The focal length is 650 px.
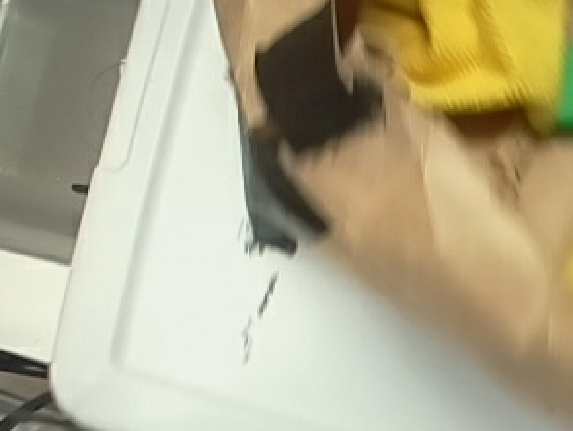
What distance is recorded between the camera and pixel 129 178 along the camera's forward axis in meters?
0.29

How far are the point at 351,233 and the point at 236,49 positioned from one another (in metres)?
0.05

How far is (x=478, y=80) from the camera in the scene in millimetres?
223

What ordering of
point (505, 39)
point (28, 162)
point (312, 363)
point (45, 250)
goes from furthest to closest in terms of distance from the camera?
point (28, 162)
point (45, 250)
point (312, 363)
point (505, 39)

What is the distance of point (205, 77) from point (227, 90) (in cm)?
1.1

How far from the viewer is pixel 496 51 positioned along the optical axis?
0.716 feet

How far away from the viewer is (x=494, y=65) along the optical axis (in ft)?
0.72

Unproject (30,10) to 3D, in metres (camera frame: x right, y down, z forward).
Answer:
(-0.153, -0.122, 0.417)

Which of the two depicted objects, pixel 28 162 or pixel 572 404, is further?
pixel 28 162

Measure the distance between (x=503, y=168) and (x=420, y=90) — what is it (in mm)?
43

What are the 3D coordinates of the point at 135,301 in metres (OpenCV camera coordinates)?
(-0.064, 0.036, 0.276)

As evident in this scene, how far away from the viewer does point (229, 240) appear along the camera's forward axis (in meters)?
0.27

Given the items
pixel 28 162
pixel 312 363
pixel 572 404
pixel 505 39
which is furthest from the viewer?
pixel 28 162

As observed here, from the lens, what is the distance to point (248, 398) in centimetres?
25.7

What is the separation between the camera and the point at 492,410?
0.761 feet

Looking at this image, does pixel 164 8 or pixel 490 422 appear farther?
pixel 164 8

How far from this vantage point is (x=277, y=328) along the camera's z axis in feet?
0.85

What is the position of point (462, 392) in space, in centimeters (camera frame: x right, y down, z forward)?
(6.7, 6.7, 23.6)

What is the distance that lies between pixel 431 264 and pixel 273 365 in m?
0.14

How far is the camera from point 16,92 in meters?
0.41

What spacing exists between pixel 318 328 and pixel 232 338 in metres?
0.04

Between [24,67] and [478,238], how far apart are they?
0.36 meters

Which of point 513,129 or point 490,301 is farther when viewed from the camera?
point 513,129
